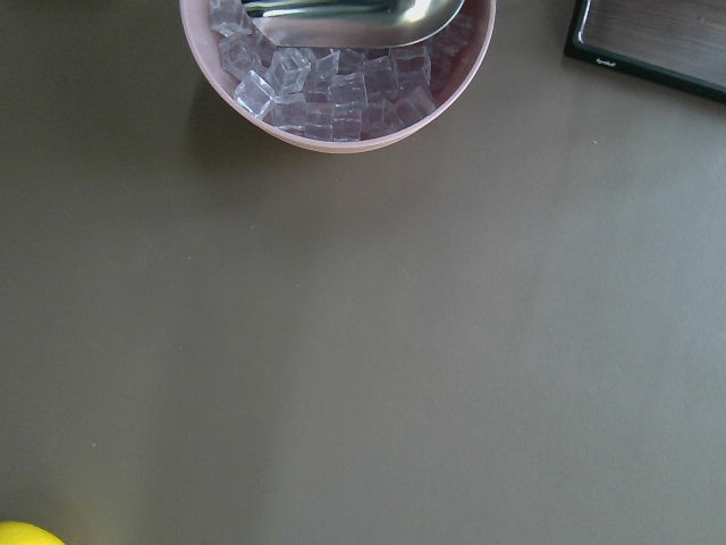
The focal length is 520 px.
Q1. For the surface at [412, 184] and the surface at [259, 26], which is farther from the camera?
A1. the surface at [412, 184]

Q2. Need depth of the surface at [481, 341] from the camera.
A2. 40.7 centimetres

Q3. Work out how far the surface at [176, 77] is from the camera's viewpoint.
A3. 41.6 centimetres

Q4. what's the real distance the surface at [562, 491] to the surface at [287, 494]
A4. 20.9 centimetres

